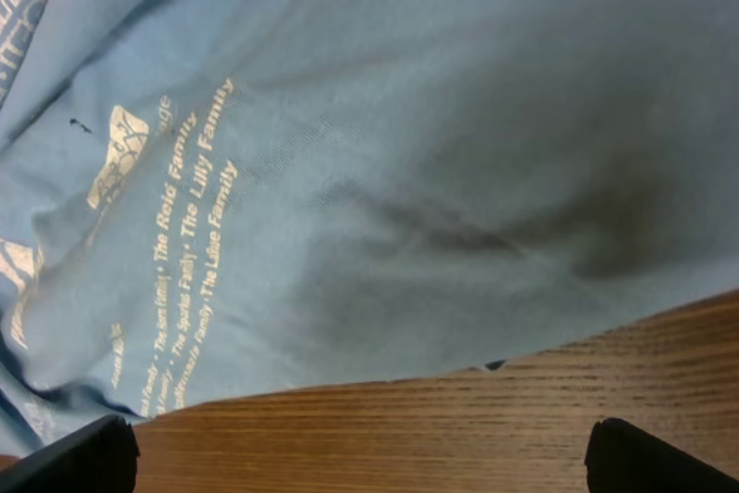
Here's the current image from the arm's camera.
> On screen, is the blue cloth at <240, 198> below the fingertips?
No
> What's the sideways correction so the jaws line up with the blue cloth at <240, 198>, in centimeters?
Left: 3.8 centimeters
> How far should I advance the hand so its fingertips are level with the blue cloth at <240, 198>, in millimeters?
74 millimeters
